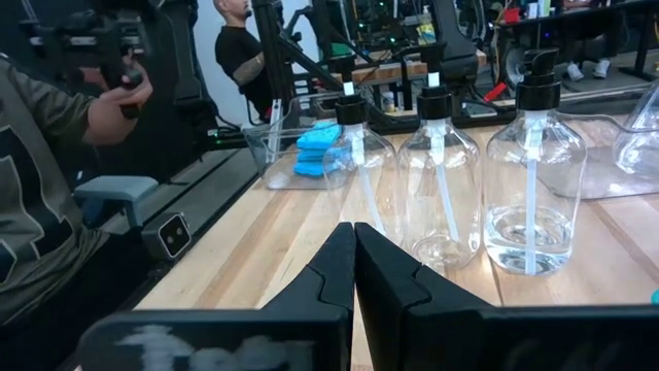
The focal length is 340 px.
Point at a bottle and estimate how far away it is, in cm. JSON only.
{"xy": [536, 148], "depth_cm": 25.8}
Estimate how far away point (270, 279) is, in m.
0.354
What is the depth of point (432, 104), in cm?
24.9
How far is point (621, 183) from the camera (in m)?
0.400
